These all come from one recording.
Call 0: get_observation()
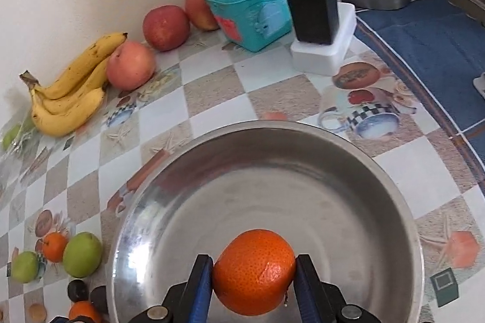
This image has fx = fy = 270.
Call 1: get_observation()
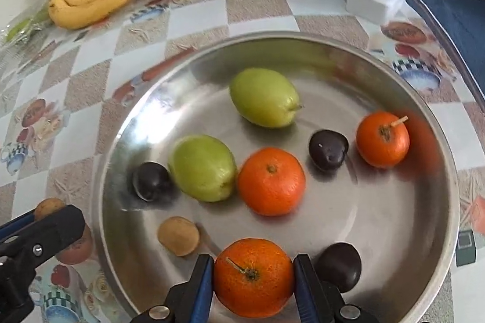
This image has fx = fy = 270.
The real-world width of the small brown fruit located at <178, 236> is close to 2.7 cm.
